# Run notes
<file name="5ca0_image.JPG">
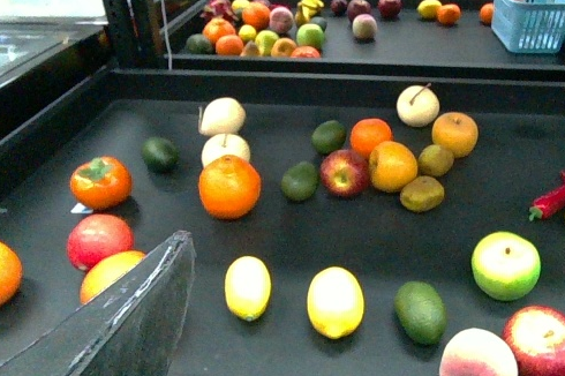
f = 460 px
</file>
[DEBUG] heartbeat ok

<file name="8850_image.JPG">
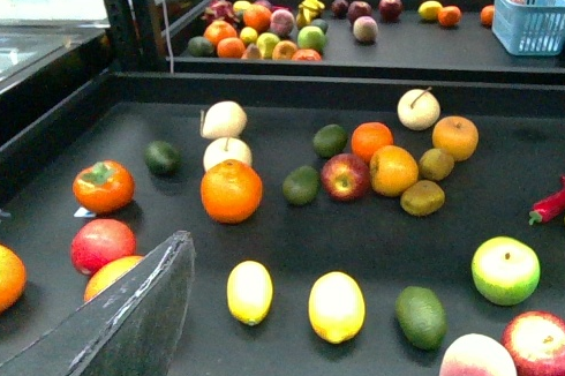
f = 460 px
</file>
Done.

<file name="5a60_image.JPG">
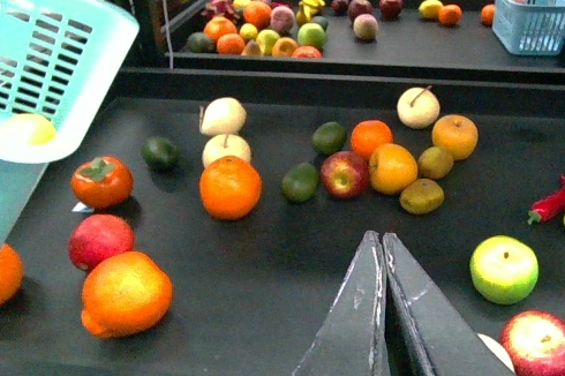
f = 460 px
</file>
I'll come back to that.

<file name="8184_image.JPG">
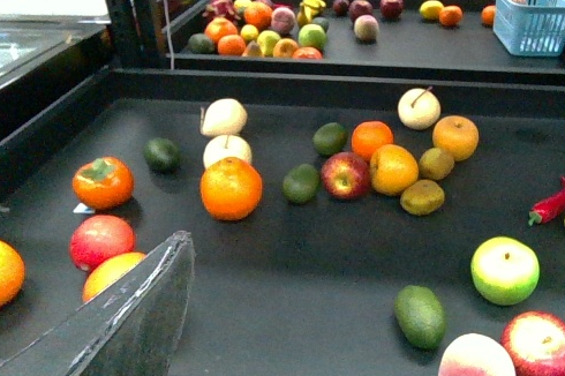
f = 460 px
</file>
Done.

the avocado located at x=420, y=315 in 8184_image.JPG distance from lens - 527 millimeters
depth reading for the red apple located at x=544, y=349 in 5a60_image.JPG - 468 millimeters
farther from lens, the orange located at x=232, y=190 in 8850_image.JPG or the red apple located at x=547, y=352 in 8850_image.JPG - the orange
